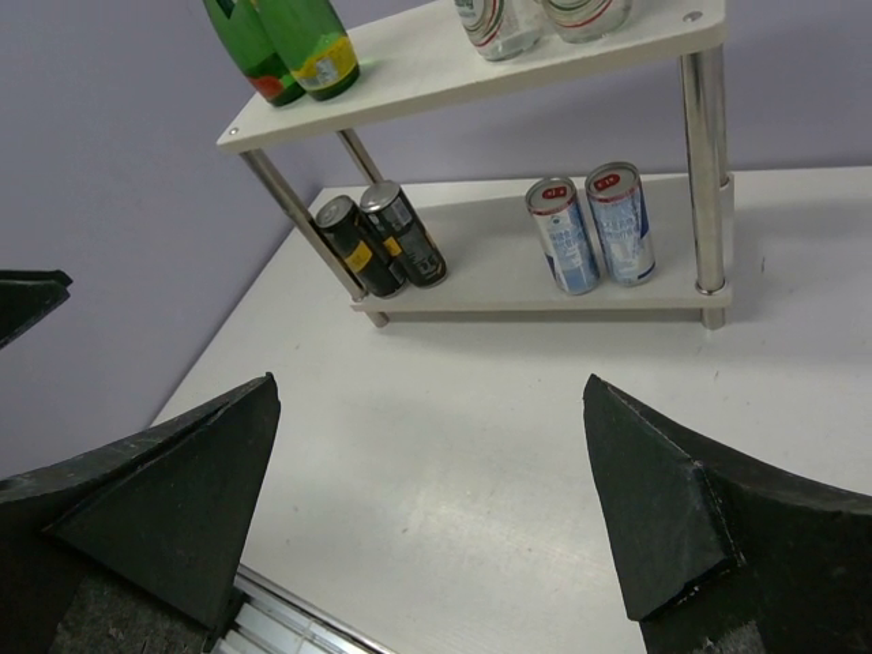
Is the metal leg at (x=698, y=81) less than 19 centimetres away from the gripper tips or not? no
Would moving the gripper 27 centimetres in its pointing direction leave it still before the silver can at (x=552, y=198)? yes
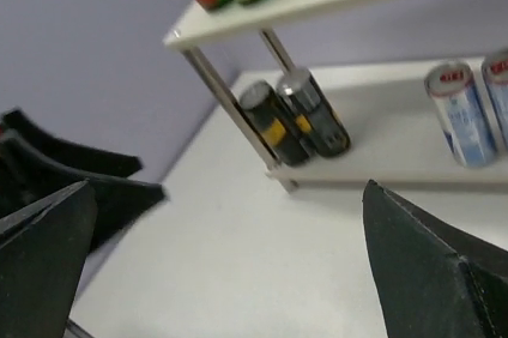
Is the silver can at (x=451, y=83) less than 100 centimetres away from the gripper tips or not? yes
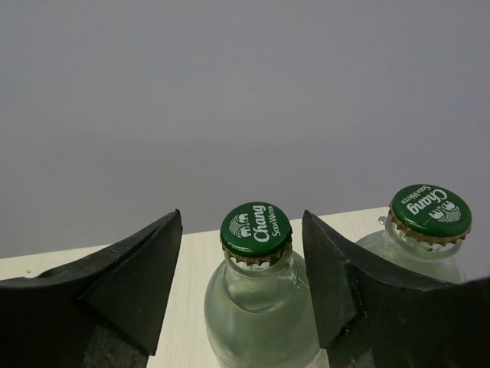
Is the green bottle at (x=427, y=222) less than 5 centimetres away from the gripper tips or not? no
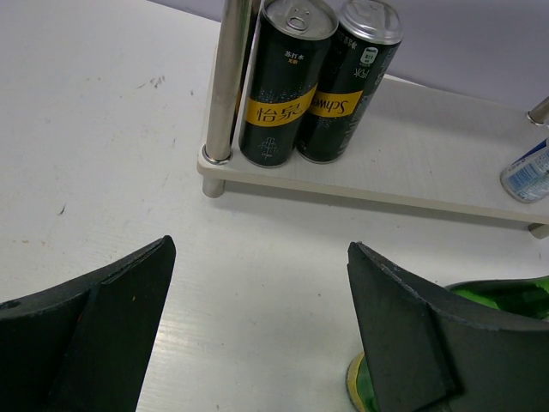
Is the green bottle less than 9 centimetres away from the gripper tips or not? no
